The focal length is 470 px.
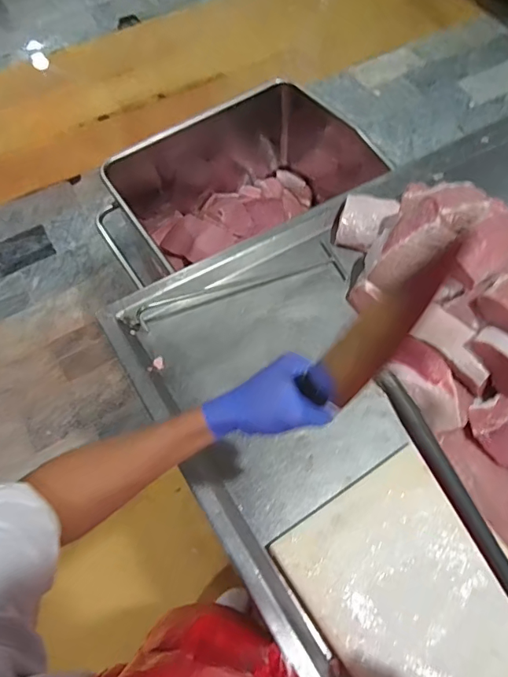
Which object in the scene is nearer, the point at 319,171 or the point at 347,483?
the point at 347,483

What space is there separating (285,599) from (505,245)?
2.140ft

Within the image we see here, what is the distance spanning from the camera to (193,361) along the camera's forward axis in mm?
844

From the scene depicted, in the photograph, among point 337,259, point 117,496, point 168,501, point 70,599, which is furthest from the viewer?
point 168,501

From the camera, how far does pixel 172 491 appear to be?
1.38 meters

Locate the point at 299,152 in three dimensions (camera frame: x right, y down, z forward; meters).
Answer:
(0.154, -0.623, 1.648)

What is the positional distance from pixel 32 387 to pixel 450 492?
169.7 centimetres

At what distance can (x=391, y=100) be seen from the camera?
233.1cm

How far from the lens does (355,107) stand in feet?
7.60

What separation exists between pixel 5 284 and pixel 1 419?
0.57 m

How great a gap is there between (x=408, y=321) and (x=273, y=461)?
1.065ft

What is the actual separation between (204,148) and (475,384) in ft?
3.95

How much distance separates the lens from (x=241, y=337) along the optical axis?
0.88 metres

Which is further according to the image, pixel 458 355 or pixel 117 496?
pixel 458 355

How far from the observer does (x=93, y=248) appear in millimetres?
1979

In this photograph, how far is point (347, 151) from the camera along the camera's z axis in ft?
5.24

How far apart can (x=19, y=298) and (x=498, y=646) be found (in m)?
1.87

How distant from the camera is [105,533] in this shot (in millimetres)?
1301

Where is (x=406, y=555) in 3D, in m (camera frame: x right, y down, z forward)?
(0.223, 0.319, 0.661)

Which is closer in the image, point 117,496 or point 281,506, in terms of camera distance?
point 117,496

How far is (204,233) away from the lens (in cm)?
145.6

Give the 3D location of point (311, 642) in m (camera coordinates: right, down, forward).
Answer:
(0.080, 0.423, 0.619)

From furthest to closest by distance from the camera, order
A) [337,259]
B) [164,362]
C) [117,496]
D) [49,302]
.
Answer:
1. [49,302]
2. [337,259]
3. [164,362]
4. [117,496]
